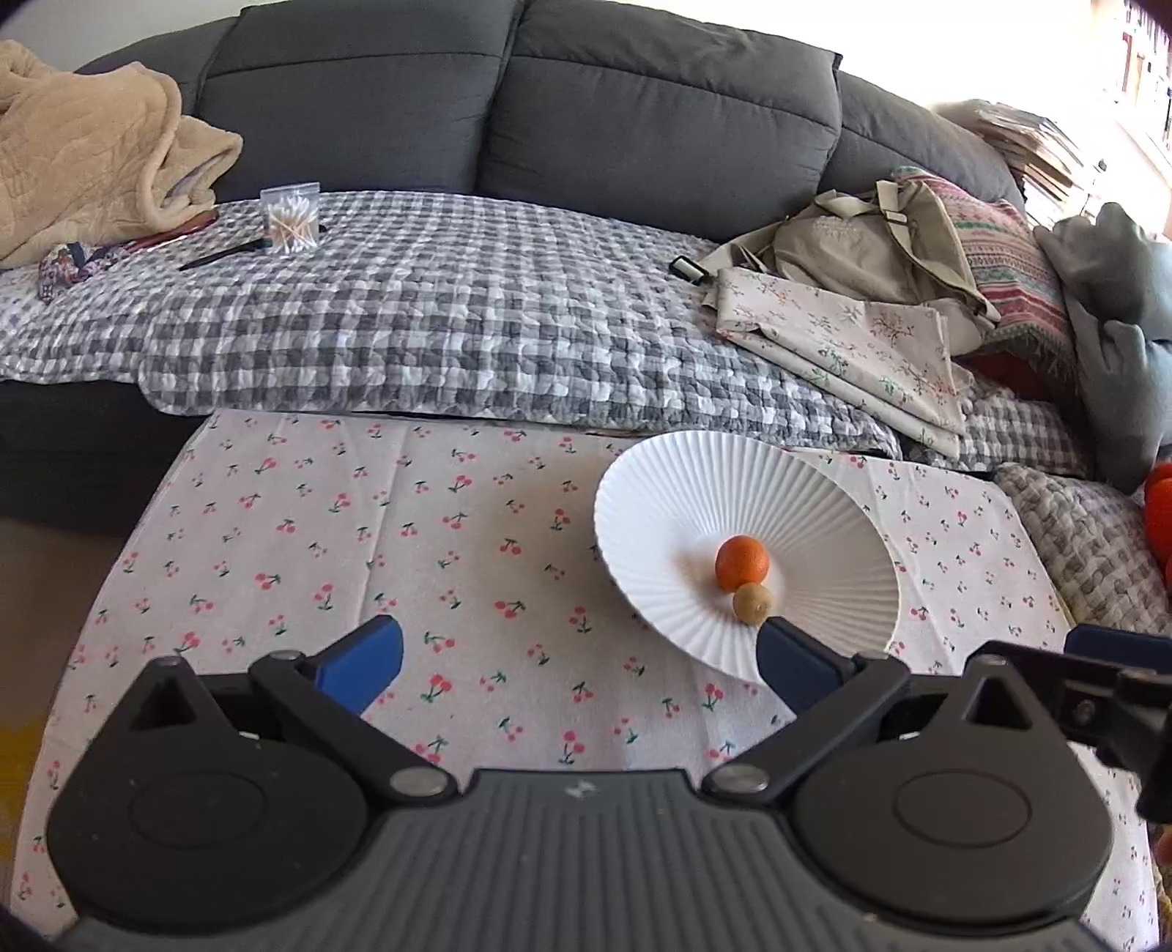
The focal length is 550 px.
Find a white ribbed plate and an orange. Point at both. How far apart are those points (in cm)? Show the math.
White ribbed plate: at (677, 493), depth: about 37.9 cm
Orange: at (742, 560), depth: about 32.6 cm
Gap in the image plane: about 5.2 cm
Depth gap = 37.9 - 32.6 = 5.3 cm
Straight-line distance = sqrt(gap in the image plane^2 + depth gap^2) = sqrt(5.2^2 + 5.3^2) = 7.4 cm
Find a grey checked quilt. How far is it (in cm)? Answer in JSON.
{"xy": [458, 305], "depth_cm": 45.3}
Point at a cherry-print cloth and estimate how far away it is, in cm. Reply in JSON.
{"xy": [283, 530], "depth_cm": 32.7}
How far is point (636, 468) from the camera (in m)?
0.37
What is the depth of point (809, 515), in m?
0.38
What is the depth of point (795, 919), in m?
0.04
